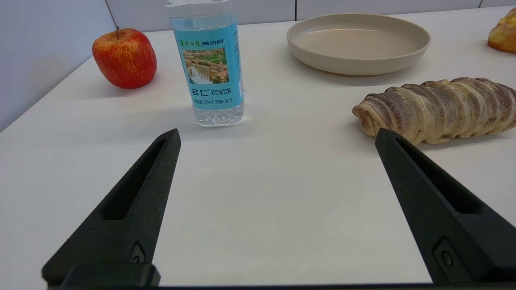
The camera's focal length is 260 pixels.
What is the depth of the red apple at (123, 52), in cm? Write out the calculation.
True size ≈ 8.4 cm
Edges: (112, 31), (140, 86)
Apparent size = √((140 - 112)² + (86 - 31)²) = 62 px
Depth = focal length × true size / apparent size = 260 × 8.4 / 62 = 35.2 cm
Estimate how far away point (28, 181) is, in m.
0.251
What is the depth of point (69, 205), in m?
0.224
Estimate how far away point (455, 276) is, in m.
0.071
